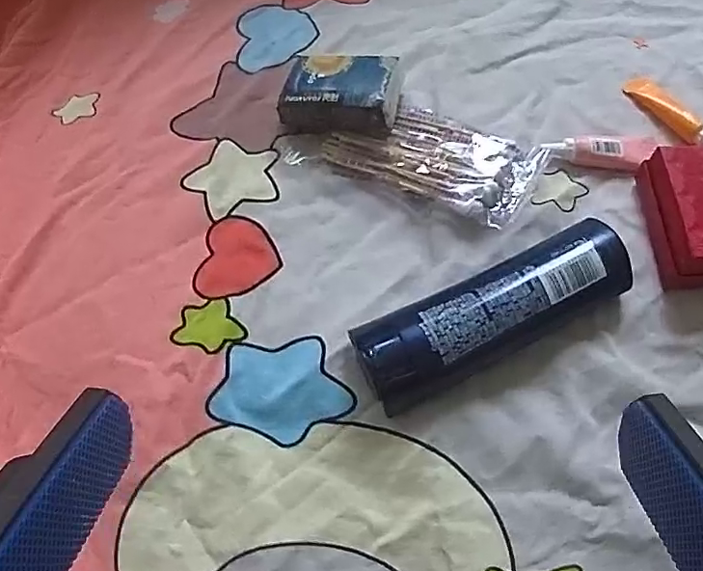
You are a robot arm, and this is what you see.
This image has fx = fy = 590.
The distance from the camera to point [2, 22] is 15.6 inches.
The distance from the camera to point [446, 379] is 10.2 inches.
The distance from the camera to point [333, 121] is 12.6 inches.
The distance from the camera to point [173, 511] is 10.5 inches.
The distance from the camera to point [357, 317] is 11.5 inches.
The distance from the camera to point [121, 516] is 10.4 inches.
